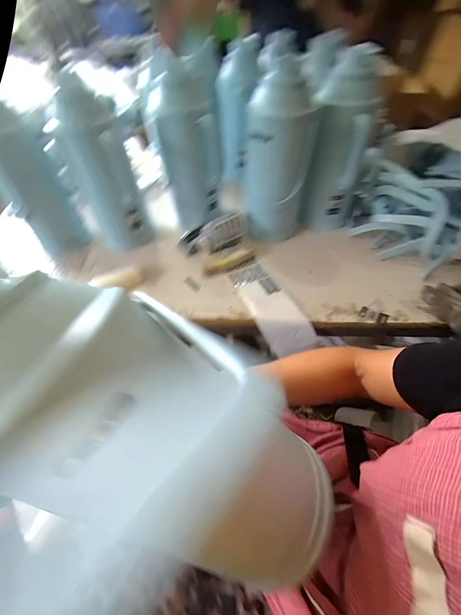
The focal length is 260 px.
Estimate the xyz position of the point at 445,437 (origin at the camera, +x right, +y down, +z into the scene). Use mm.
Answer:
(169, 102, 204)

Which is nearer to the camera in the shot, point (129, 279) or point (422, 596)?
point (422, 596)

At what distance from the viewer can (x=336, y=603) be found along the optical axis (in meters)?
0.298

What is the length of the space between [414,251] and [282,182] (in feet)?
1.250

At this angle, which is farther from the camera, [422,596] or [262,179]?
[262,179]

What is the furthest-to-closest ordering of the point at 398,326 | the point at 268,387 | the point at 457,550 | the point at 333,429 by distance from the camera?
the point at 398,326
the point at 333,429
the point at 268,387
the point at 457,550

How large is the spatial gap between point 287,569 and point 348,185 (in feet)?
2.412

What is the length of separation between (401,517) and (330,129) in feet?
2.147

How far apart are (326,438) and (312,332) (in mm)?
202

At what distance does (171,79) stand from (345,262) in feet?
1.920

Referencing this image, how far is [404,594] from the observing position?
0.606 ft

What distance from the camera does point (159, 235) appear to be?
0.789 metres

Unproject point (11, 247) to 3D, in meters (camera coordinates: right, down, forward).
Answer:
(-0.741, -0.203, 0.882)

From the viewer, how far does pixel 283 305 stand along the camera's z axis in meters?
0.577

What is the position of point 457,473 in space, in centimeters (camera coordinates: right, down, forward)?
(15.8, 11.5, 18.1)

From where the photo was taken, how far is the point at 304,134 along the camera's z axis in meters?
0.570

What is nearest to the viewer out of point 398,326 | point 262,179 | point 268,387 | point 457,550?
point 457,550

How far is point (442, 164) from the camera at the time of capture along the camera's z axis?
68.1 centimetres

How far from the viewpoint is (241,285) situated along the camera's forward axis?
2.059ft

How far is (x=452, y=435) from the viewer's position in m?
0.201

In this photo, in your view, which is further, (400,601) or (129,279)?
(129,279)

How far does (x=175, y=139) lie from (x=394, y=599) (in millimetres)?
759

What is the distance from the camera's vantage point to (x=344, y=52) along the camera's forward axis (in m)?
0.525
